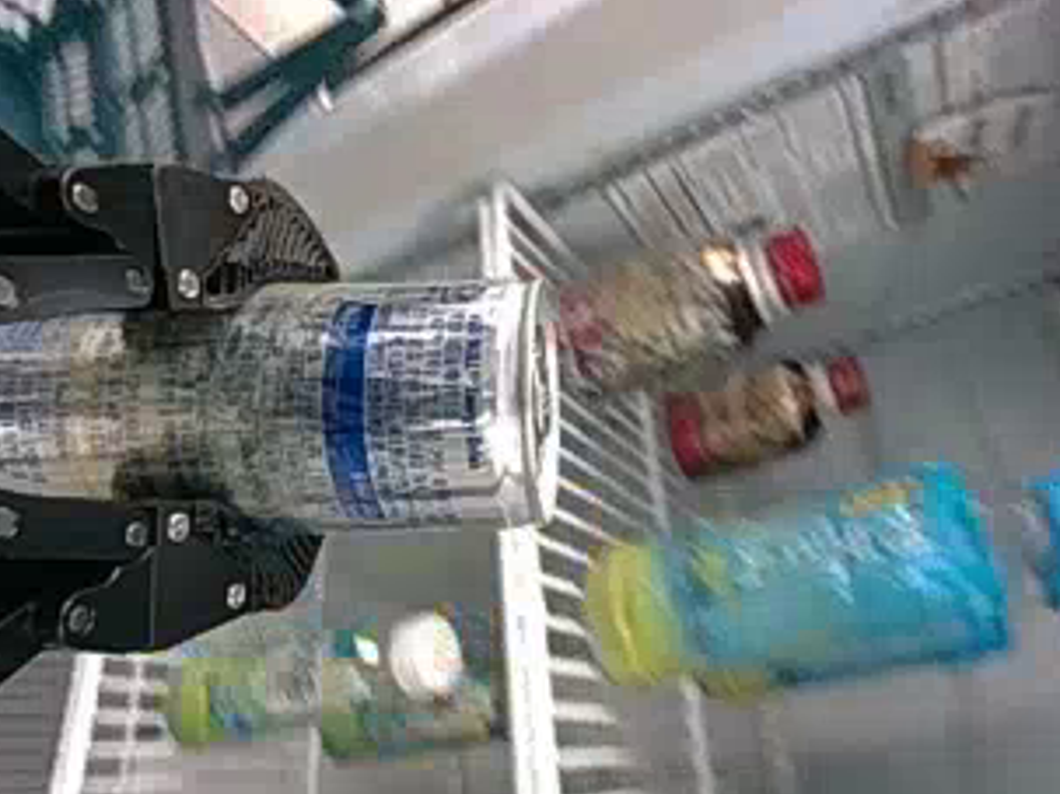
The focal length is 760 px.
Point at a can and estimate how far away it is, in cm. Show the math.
Pixel: (344, 407)
Endpoints: (248, 302), (248, 512)
Apparent span = 512 - 302 = 210 px
Actual span ≈ 4.2 cm
Depth = focal length * actual span / apparent span = 760 * 4.2 / 210 = 15.2 cm
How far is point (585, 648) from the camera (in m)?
0.32
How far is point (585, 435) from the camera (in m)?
0.40
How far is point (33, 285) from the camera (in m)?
0.11
